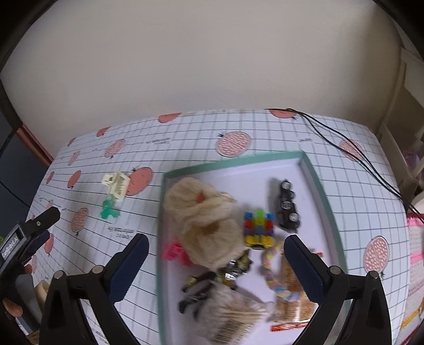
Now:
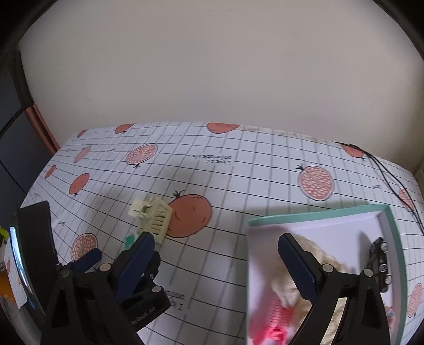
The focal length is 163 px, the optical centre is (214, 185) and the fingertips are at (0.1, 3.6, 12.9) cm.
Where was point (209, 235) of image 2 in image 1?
[149, 190]
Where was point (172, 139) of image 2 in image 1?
[134, 133]
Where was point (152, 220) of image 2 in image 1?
[116, 186]
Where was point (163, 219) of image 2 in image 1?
[123, 185]
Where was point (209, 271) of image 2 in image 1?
[148, 212]
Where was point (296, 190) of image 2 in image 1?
[212, 152]
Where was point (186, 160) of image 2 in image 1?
[142, 146]
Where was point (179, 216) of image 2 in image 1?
[134, 182]
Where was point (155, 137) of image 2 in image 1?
[124, 134]
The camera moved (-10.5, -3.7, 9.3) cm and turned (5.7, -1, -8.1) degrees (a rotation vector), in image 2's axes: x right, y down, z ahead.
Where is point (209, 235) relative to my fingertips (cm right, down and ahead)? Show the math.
Match in image 1: (149, 190)
Lens distortion: too large to triangulate
Depth ≈ 17.5 cm
Right of the camera = (x - centre x) * depth / focal length = (209 - 214) * 17.5 / 163 = -0.5 cm
Down from the camera = (y - centre y) * depth / focal length = (235 - 185) * 17.5 / 163 = 5.4 cm
Offset = (right, down, depth) - fingertips = (-0.5, 5.4, 17.5) - (0.1, 3.6, 12.9) = (-0.6, 1.8, 4.6) cm
Is that point where the fingertips would close? no
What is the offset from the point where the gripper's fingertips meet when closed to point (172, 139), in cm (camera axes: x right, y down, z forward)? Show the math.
Match in image 1: (134, 133)
Lens distortion: too large to triangulate
Depth ≈ 29.8 cm
Right of the camera ≈ -8.0 cm
Down from the camera ≈ -8.8 cm
Offset = (right, down, depth) - fingertips = (-8.0, -8.8, 29.8) - (0.1, 3.6, 12.9) = (-8.1, -12.4, 16.9) cm
Is that point where the fingertips would close? no
